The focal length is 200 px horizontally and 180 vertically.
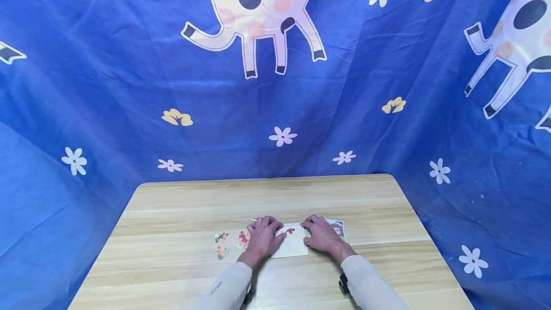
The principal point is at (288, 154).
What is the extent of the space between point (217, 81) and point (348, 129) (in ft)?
1.353

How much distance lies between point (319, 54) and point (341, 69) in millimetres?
64

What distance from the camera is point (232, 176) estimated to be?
0.765 meters

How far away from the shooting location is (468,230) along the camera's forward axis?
535 mm

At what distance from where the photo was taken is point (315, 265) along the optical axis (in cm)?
59.0

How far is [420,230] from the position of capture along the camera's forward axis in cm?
69.4

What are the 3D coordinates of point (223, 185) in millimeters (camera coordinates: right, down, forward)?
(-244, 132, 767)

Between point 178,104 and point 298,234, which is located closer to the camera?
point 178,104

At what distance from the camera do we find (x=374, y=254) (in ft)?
2.028

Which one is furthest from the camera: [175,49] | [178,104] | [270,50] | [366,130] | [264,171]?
[264,171]

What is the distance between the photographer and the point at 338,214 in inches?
28.00

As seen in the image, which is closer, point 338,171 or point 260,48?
point 260,48

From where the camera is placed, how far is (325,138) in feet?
2.189

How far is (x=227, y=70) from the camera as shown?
43.9 cm

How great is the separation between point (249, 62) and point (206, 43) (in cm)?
9.0

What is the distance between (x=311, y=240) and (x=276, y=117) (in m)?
0.401

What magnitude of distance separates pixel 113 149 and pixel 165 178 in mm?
205

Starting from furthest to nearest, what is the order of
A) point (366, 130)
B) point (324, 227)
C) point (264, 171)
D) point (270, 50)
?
1. point (264, 171)
2. point (366, 130)
3. point (324, 227)
4. point (270, 50)

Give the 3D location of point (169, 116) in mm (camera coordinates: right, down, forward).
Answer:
(-303, -106, 516)

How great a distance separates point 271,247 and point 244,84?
18.83 inches

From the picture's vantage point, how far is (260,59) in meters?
0.438

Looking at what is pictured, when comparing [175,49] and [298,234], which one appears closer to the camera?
[175,49]

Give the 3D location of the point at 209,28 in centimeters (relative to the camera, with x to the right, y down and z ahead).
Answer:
(-14.5, -25.5, 37.2)
